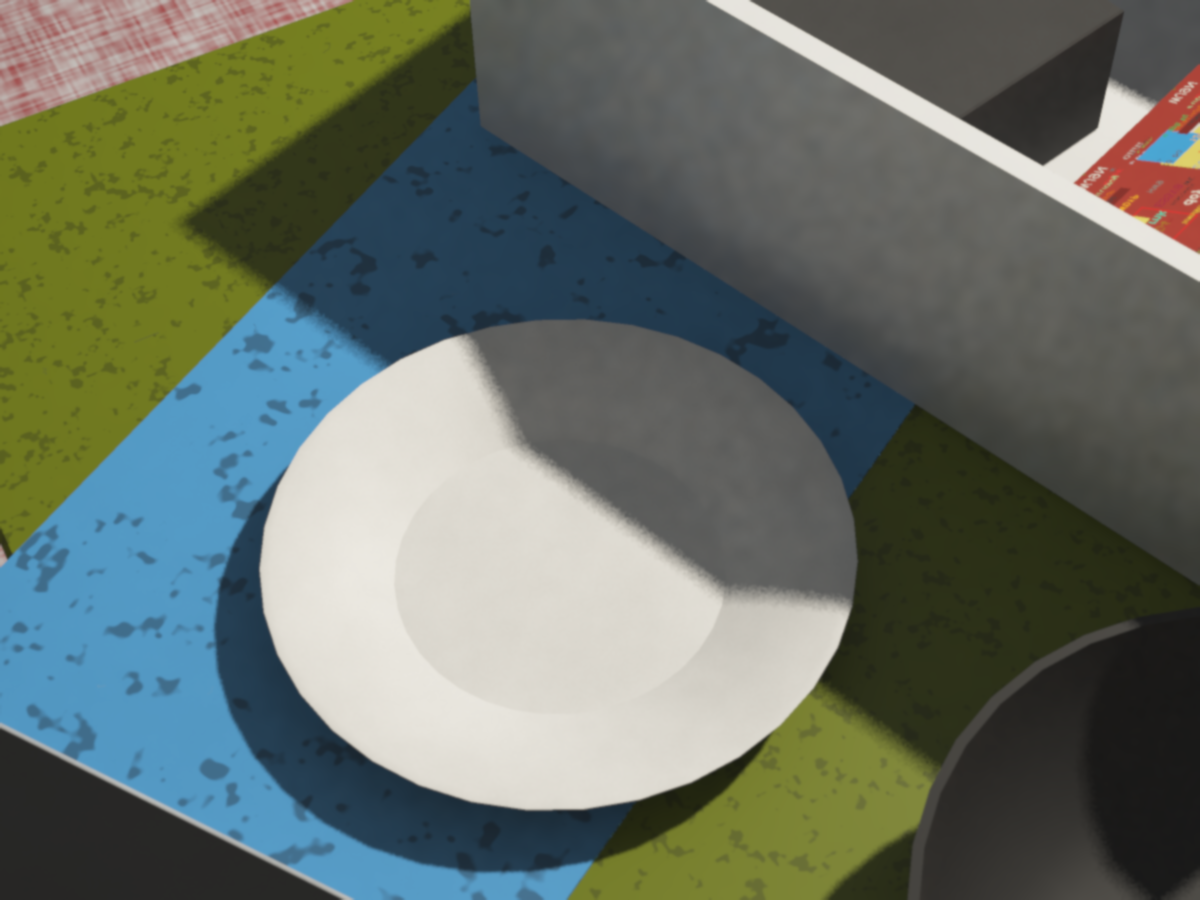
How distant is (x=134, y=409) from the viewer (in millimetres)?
721

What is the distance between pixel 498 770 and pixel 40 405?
0.219 metres

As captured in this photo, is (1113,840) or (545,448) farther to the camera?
(545,448)

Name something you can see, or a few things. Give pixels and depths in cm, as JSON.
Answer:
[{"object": "plate", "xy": [558, 564], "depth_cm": 67.3}]

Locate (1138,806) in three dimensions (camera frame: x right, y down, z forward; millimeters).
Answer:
(153, 101, 611)

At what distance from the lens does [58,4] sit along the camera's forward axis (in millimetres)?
1931

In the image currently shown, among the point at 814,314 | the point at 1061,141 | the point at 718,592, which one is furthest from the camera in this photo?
the point at 1061,141

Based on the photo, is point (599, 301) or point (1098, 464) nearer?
point (1098, 464)

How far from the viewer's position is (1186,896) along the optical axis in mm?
601

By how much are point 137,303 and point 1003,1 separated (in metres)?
0.319

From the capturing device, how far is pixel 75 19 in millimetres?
1918

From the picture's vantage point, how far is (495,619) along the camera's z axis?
0.661m

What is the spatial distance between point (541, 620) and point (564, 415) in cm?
7.8

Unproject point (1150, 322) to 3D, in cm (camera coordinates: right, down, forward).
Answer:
(15.6, -3.6, 60.9)

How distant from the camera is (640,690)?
64.4cm

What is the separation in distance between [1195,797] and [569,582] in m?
0.196

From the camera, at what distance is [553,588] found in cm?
66.7

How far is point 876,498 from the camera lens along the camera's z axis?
2.271ft
